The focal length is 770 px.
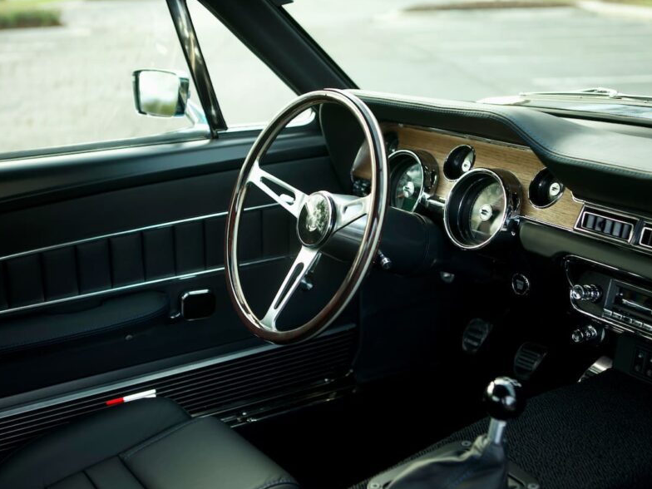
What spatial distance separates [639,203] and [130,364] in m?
1.37

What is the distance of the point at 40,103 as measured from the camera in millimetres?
3848

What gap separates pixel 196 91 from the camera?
89.8 inches

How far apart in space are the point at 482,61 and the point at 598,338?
4169 millimetres

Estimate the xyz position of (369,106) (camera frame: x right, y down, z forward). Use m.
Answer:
(0.12, -0.38, 2.08)

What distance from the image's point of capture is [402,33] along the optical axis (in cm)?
642

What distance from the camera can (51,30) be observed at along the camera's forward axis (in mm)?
3539

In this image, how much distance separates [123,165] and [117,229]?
176 millimetres

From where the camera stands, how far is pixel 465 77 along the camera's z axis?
4.84m

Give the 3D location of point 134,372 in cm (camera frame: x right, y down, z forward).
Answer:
(-53, 35, 211)

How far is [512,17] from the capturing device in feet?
24.6

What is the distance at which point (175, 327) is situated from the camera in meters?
2.18

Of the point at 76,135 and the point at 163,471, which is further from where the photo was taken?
the point at 76,135

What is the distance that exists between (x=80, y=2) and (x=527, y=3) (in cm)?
530

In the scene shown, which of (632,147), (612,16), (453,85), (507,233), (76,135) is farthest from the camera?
(612,16)

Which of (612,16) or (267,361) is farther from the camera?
(612,16)

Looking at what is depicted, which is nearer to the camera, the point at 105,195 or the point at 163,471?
the point at 163,471

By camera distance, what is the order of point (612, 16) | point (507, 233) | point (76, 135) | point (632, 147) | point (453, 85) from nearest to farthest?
point (632, 147) < point (507, 233) < point (76, 135) < point (453, 85) < point (612, 16)

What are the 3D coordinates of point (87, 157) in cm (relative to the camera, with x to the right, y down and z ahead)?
(-64, -23, 207)

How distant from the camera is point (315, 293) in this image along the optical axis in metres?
2.42

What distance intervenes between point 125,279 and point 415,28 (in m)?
5.19

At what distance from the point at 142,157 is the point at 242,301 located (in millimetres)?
588

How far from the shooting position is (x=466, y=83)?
4.62 meters
